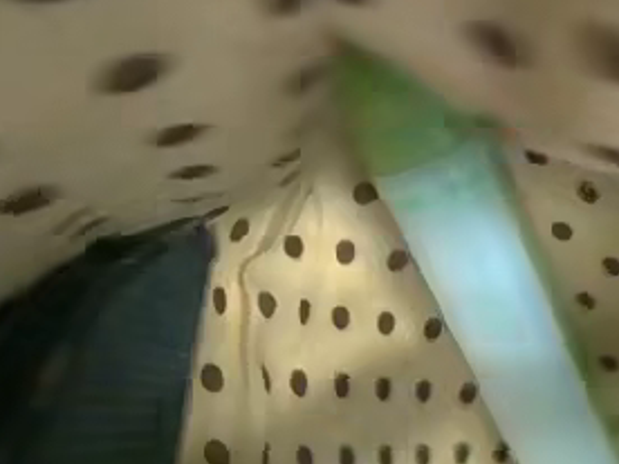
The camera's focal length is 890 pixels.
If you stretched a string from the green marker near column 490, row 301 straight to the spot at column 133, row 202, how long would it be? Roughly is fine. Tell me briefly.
roughly 6 centimeters

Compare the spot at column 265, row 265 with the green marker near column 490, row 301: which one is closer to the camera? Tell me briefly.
That would be the green marker near column 490, row 301.

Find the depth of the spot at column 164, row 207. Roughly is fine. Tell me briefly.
It's about 9 centimeters away.

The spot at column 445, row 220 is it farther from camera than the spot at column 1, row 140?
yep

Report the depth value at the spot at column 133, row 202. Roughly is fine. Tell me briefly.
8 centimeters, roughly.

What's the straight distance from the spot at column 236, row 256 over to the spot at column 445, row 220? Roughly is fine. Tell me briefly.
3 centimeters or so.

